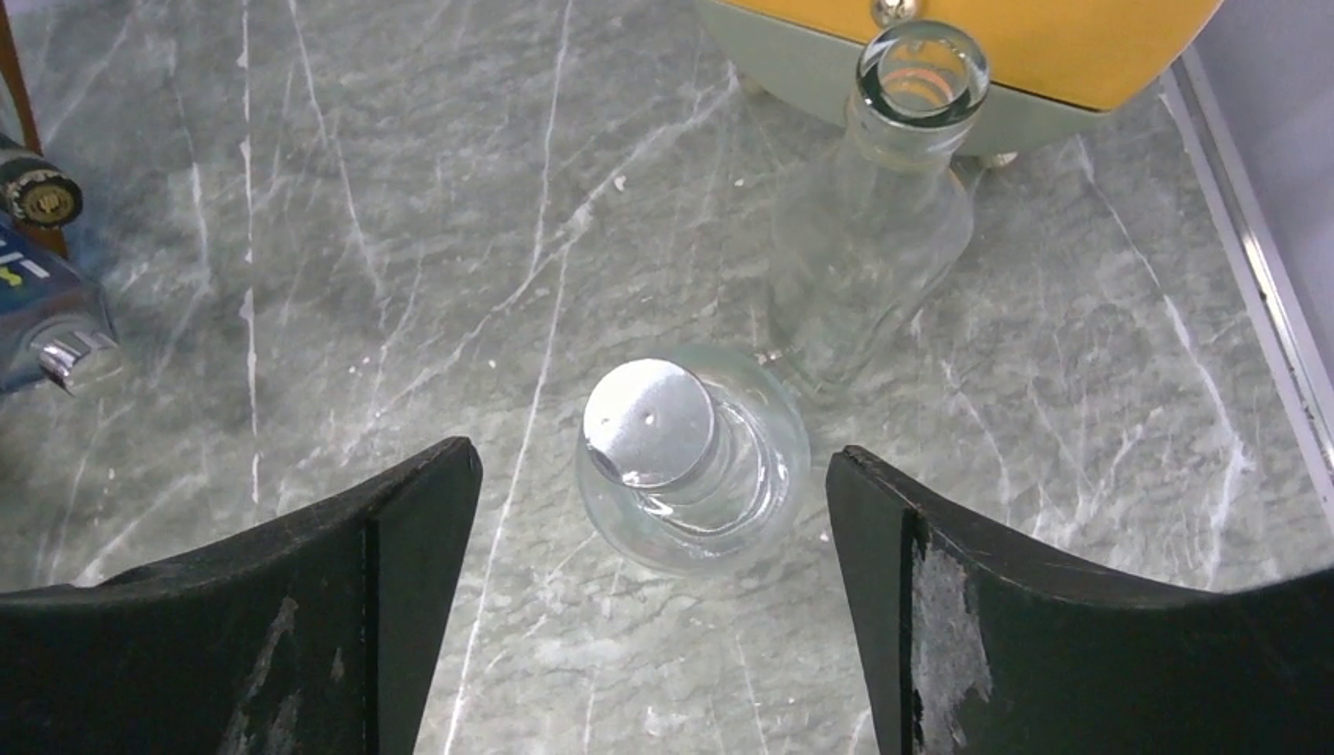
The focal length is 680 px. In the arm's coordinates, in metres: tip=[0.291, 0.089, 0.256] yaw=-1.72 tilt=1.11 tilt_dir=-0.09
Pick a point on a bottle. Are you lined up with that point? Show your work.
Bottle: pixel (692, 456)
Going straight down, the gripper lands at: (663, 467)
Gap right in the picture ≈ 0.007 m
Gap up in the picture ≈ 0.002 m
Picture right, in the arm's axes = (cos(yaw), sin(yaw)) = (cos(-1.72), sin(-1.72)) = (-0.149, -0.989)
Picture up, in the arm's axes = (-sin(yaw), cos(yaw)) = (0.989, -0.149)
Move = gap right × picture right + gap up × picture up = 0.007 × (-0.149, -0.989) + 0.002 × (0.989, -0.149) = (0.001, -0.007) m
Target = tip + move = (0.291, 0.089) + (0.001, -0.007) = (0.292, 0.082) m
Length of the move = √(0.001² + (-0.007)²) = 0.007 m
Lined up (within 0.02 m)? 0.007 < 0.02, so yes
